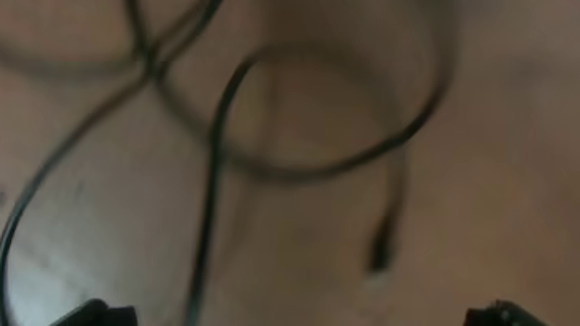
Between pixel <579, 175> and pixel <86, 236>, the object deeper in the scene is pixel <579, 175>.
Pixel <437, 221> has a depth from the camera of 12.5 in.
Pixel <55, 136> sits 10.8 in from the camera.
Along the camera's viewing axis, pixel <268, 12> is 11.4 in out.
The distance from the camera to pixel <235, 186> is 11.5 in.
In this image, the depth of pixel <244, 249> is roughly 11.7 in.
